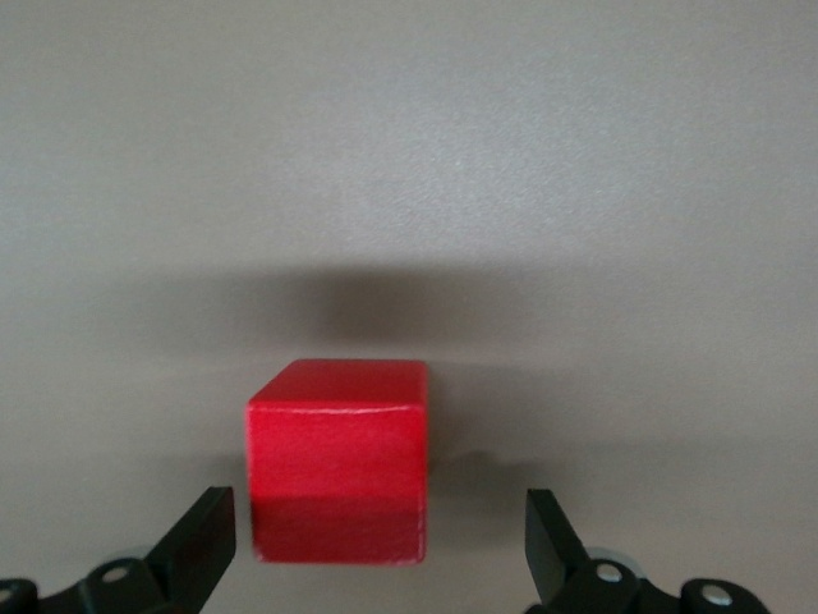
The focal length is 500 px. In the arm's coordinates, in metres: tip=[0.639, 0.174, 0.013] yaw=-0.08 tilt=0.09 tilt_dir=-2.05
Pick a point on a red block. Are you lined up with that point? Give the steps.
Red block: at (335, 461)
Where the gripper would land: (381, 499)
Gap right in the image ≈ -0.009 m
Gap up in the image ≈ 0.027 m
Image right, in the arm's axes = (cos(yaw), sin(yaw)) = (cos(-0.08), sin(-0.08)) = (0.997, -0.080)
Image up, in the arm's axes = (-sin(yaw), cos(yaw)) = (0.080, 0.997)
Move = gap right · image right + gap up · image up = -0.009 · (0.997, -0.080) + 0.027 · (0.080, 0.997) = (-0.007, 0.028) m
New position = tip + move = (0.639, 0.174) + (-0.007, 0.028) = (0.632, 0.202) m
Length of the move = √((-0.007)² + 0.028²) = 0.029 m
Lined up (within 0.02 m)? 0.029 ≥ 0.02, so no
